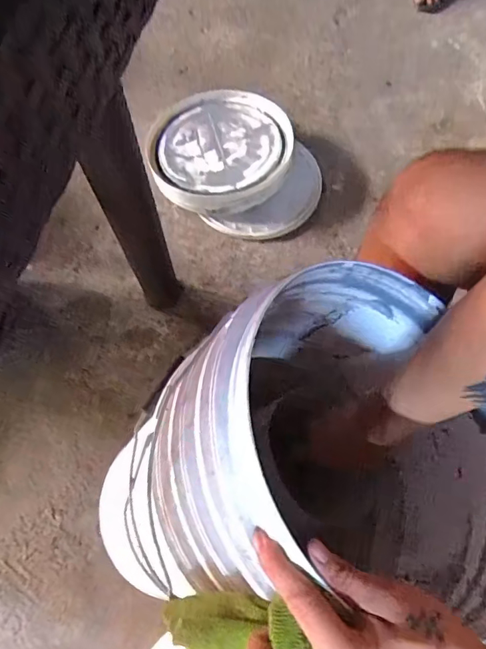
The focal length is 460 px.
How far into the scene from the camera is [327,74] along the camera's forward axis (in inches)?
51.37

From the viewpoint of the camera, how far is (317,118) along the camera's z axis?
1.17 m

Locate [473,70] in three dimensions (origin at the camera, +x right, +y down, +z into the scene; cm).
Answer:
(60.7, -67.0, 122.6)

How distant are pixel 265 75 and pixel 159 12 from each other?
369 millimetres

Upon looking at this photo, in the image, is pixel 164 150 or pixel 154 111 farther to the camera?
pixel 154 111

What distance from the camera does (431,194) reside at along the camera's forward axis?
1.299 feet

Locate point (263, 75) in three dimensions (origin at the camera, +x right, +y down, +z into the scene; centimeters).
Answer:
(5.8, -69.3, 129.4)

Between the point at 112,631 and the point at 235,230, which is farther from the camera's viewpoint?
the point at 235,230

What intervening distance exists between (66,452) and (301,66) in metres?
1.13

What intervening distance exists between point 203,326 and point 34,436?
0.36m

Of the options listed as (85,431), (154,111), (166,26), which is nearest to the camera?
(85,431)

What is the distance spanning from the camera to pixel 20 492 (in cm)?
79.0

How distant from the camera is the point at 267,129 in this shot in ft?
3.49

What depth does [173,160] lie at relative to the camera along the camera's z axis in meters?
1.02

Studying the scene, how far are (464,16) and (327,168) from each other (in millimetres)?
647

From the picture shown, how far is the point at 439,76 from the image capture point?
47.15 inches

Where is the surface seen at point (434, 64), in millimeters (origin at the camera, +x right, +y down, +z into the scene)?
(497, -675, 1207)

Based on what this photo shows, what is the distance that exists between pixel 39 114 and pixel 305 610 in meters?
0.53

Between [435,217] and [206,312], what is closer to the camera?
[435,217]

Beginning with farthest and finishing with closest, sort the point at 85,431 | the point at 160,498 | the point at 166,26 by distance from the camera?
1. the point at 166,26
2. the point at 85,431
3. the point at 160,498

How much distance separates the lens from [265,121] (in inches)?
42.34

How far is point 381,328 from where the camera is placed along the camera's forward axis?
0.49 m

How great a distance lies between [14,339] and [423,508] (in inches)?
30.16
